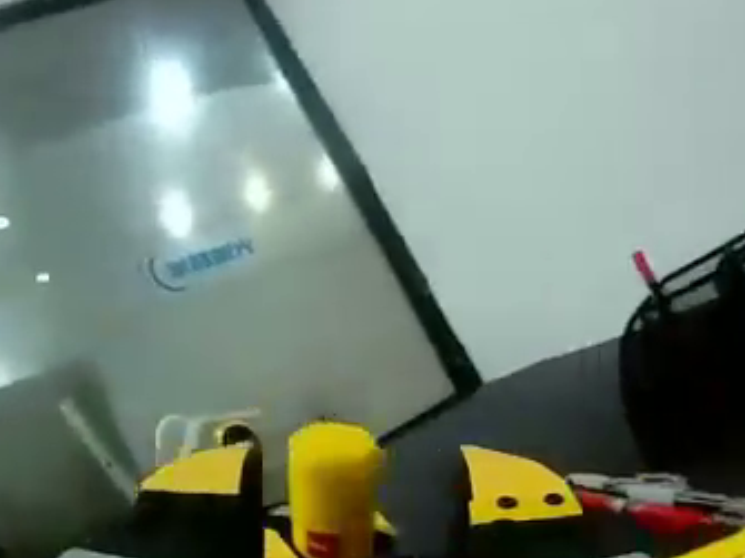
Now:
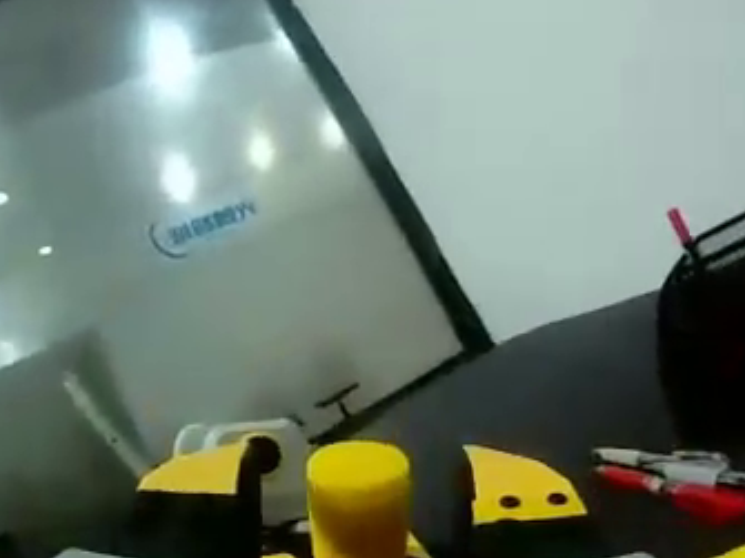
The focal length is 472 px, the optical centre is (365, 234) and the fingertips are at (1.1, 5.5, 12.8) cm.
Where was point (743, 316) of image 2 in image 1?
[702, 350]
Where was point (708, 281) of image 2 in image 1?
[671, 320]
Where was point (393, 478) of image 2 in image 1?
[371, 453]
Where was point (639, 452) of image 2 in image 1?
[605, 477]
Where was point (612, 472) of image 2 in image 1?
[579, 494]
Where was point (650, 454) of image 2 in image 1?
[615, 478]
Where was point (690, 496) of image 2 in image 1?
[650, 514]
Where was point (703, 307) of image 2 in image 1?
[667, 345]
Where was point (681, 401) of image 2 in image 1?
[646, 430]
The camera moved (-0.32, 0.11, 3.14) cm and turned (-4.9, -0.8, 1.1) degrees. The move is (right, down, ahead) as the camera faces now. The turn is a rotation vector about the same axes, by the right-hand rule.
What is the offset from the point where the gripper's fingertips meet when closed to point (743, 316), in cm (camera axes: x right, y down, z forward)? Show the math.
Match in image 1: (702, 350)
Lens distortion: too large to triangulate
Depth by eye ≈ 22.3 cm
Right of the camera ≈ 23.9 cm
Down from the camera ≈ 5.2 cm
Offset = (right, down, depth) − fingertips = (23.9, 5.2, 22.3) − (1.1, 5.5, 12.8) = (22.8, -0.3, 9.5) cm
Would the fingertips close on that exact spot? no
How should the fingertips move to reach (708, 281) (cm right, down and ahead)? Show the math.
Match in image 1: (671, 320)
Lens distortion: too large to triangulate
Depth by eye ≈ 24.6 cm
Right of the camera ≈ 22.3 cm
Down from the camera ≈ 3.1 cm
Offset = (right, down, depth) − fingertips = (22.3, 3.1, 24.6) − (1.1, 5.5, 12.8) = (21.2, -2.4, 11.8) cm
Would the fingertips close on that exact spot? no
